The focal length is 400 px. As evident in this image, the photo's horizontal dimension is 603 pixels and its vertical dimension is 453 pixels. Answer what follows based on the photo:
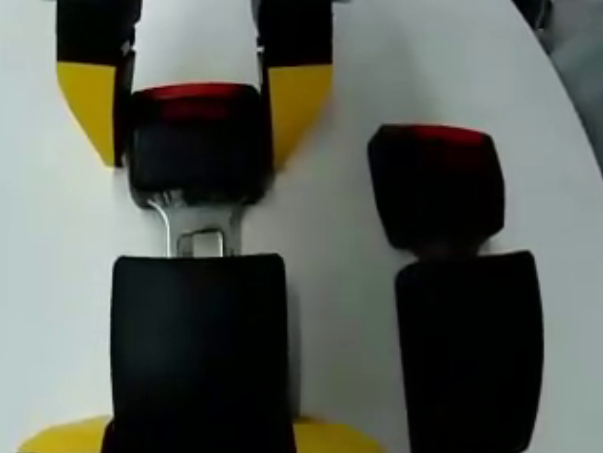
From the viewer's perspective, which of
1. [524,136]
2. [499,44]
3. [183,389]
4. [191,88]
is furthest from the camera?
[499,44]

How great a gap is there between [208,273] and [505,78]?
209mm

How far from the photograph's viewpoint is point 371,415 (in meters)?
0.131

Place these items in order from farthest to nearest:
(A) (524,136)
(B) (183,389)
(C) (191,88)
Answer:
(A) (524,136) → (C) (191,88) → (B) (183,389)

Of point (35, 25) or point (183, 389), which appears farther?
point (35, 25)

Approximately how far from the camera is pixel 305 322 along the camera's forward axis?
0.457 feet

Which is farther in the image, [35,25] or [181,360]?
[35,25]

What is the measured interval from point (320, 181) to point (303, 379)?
7.5cm

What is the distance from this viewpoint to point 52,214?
0.135 metres

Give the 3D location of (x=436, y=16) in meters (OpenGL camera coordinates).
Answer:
(0.092, 0.128, -0.222)

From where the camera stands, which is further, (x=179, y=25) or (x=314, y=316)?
(x=179, y=25)

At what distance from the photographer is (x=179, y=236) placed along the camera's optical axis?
0.136 meters

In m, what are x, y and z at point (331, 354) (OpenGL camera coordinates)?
(0.012, -0.044, -0.137)

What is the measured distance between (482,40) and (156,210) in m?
0.221

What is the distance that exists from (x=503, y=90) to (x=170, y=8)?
192mm

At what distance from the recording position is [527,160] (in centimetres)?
19.0

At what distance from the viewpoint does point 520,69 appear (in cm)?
22.0

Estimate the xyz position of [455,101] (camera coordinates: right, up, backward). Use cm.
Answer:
(8.3, 6.2, -19.3)

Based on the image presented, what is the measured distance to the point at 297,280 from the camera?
0.144 m

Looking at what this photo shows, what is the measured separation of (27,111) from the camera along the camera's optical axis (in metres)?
0.149

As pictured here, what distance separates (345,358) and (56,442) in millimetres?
97

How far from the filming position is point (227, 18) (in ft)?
0.619

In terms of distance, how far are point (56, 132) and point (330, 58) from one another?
0.119 m
